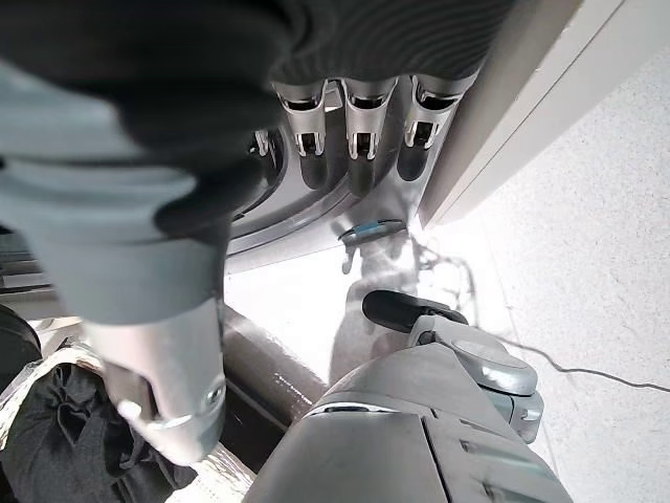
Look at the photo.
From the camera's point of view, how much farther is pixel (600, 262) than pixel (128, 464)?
257 millimetres
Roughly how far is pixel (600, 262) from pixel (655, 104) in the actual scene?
290 millimetres
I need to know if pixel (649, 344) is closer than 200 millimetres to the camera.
no
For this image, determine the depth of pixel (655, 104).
557 millimetres
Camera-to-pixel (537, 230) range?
581 millimetres
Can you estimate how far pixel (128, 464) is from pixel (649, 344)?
770 millimetres
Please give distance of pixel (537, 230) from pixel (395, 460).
627 millimetres
